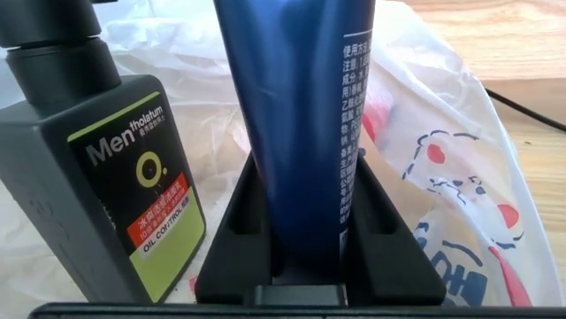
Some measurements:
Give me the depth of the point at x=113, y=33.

14.0 centimetres.

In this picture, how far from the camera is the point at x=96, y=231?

10.3 centimetres.

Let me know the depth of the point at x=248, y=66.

5.6 centimetres.

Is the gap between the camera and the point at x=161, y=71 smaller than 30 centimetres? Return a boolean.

True

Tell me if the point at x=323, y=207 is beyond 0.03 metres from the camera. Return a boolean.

True

